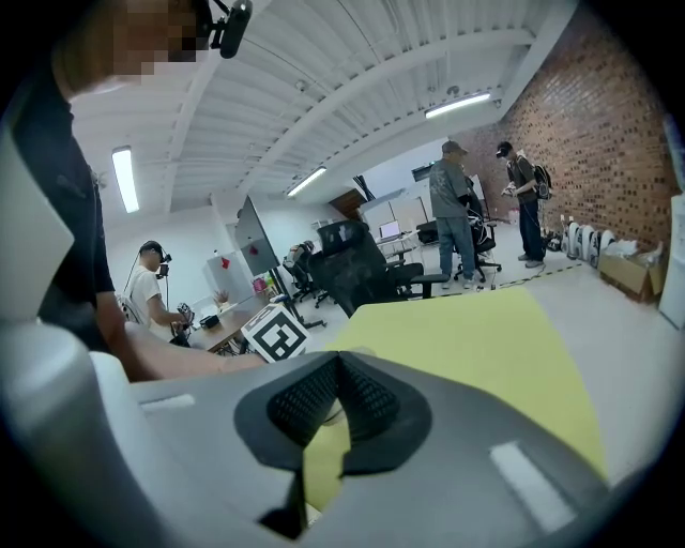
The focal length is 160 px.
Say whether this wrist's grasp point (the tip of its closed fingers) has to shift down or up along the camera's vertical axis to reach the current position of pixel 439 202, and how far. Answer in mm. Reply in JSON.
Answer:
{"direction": "up", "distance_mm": 812}

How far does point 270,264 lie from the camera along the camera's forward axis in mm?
1554

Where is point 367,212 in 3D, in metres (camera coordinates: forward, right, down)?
(4.774, 0.764, -1.858)

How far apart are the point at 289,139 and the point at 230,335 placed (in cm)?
269.6

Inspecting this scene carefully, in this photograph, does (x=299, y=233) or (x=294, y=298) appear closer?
(x=294, y=298)

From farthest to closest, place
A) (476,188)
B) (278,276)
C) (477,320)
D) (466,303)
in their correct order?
(476,188) → (278,276) → (466,303) → (477,320)

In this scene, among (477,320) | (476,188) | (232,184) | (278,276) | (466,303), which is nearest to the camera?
(477,320)

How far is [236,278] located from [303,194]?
3041 millimetres

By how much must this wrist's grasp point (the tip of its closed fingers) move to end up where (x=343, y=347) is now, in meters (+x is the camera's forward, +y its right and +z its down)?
(0.356, 0.008, 0.173)

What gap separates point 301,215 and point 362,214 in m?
1.866

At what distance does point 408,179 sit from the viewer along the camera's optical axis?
4.860 m

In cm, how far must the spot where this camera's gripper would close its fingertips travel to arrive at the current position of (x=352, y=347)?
38.0

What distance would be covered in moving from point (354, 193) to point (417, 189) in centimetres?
180.5

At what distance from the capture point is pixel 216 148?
5.220 feet

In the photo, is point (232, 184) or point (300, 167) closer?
point (232, 184)

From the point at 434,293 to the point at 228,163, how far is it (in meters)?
3.692

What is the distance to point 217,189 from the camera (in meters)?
2.583

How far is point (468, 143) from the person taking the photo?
3640 mm

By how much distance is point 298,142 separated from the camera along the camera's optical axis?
2.354 metres

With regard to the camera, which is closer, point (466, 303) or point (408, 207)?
point (466, 303)

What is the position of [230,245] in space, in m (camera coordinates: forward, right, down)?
(2.730, -2.162, -0.521)

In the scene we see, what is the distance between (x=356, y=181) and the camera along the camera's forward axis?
4456mm

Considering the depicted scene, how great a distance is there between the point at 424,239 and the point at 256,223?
154.03 inches

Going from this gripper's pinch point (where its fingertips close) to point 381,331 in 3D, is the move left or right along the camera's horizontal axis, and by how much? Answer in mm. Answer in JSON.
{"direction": "right", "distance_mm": 125}

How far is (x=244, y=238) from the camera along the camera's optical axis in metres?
1.769

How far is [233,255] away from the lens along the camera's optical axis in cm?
240.5

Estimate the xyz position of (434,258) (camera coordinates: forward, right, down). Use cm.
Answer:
(302.7, 185.4, -28.8)
